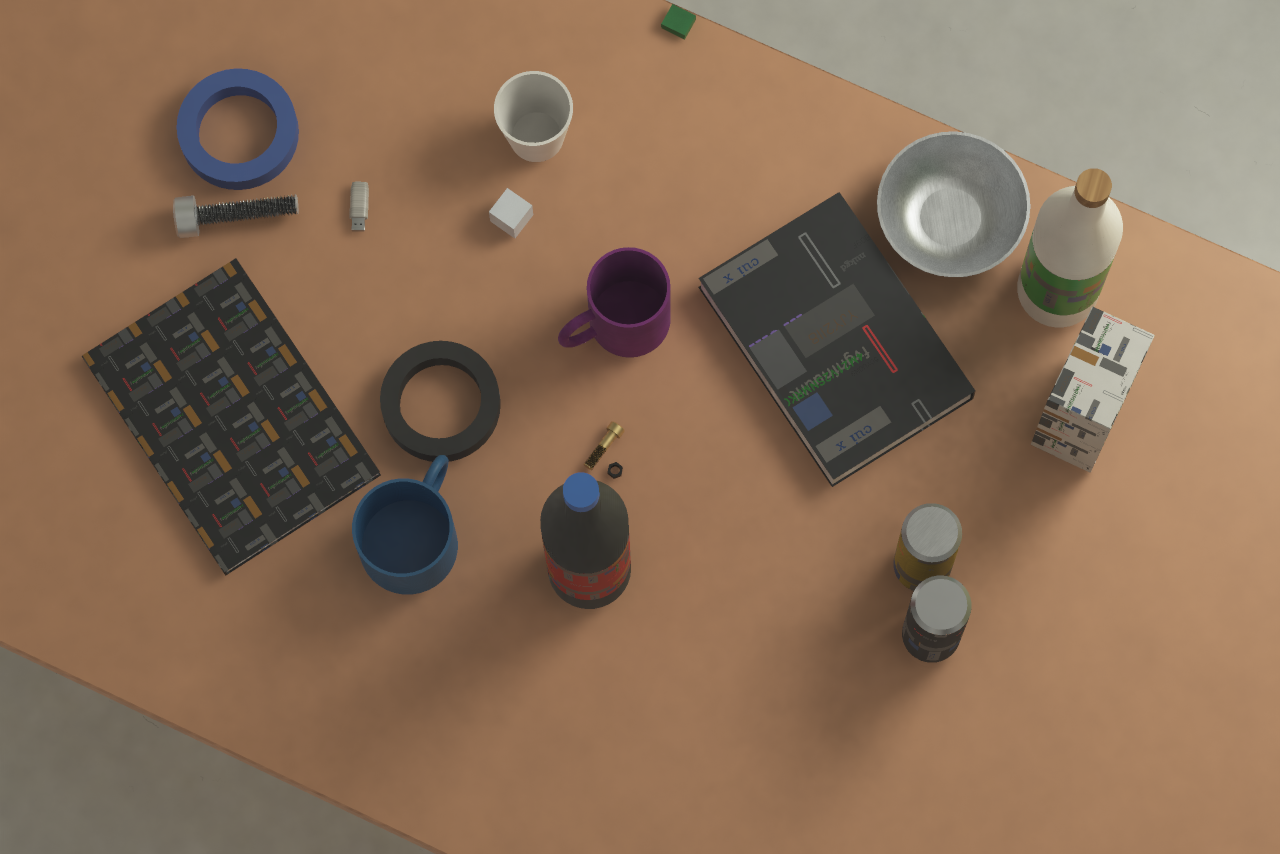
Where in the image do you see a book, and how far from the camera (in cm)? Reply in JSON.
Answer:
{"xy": [836, 339], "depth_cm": 332.3}

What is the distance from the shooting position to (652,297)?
3.36 meters

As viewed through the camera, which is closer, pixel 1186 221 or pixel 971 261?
pixel 971 261

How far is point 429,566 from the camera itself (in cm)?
322.6

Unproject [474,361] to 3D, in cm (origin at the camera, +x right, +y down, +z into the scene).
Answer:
(-15.2, -6.0, 332.7)

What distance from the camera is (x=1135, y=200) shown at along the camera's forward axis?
166.57 inches

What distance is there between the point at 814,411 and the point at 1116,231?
33.1 cm

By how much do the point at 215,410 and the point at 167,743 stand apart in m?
0.85

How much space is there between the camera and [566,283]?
3.37 meters

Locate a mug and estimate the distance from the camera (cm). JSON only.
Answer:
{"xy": [406, 532], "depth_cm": 330.7}

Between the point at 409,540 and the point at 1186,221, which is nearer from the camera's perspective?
the point at 409,540

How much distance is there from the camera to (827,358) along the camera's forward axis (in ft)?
10.89

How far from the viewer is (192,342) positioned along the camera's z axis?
10.974 feet

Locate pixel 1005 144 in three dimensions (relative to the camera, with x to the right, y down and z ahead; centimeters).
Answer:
(42.8, -33.1, 425.0)

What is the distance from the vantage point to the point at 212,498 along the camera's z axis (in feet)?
10.85

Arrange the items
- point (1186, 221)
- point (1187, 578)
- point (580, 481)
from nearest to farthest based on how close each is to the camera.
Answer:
1. point (580, 481)
2. point (1187, 578)
3. point (1186, 221)

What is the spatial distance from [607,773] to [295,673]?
29.7cm

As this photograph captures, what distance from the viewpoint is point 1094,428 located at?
10.451 ft

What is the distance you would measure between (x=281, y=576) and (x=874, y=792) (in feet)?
1.88
